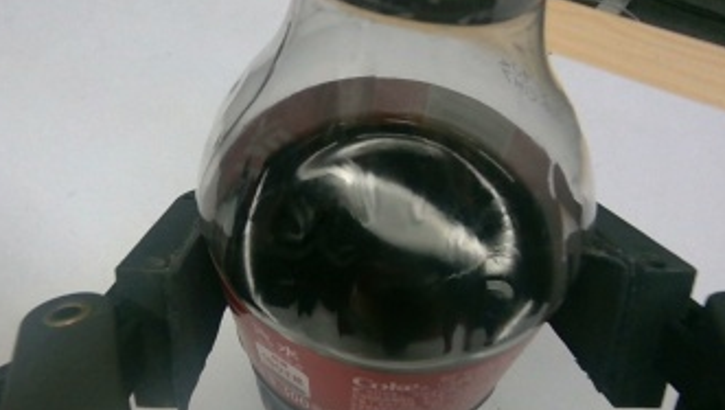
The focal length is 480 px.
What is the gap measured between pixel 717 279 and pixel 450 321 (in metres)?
0.183

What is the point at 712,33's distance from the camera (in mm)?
1251

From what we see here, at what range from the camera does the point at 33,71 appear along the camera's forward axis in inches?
10.57

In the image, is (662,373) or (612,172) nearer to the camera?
(662,373)

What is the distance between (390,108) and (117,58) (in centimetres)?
27.3

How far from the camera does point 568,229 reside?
2.93 inches

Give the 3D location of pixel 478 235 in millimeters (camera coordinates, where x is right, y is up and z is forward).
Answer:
(16, -4, 67)

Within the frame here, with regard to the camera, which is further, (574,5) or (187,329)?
(574,5)

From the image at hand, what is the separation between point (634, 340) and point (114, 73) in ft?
0.935

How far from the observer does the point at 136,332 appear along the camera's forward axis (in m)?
0.070

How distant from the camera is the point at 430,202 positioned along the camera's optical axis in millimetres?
65

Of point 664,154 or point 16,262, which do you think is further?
point 664,154

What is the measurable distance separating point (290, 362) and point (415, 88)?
4.6 cm

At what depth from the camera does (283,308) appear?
2.71 inches

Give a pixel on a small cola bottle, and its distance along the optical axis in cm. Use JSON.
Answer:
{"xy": [397, 253], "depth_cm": 6.5}

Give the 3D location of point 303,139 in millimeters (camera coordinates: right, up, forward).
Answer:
(-8, 9, 66)

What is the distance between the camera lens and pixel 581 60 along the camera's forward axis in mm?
302

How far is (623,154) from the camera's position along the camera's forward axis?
0.235 meters
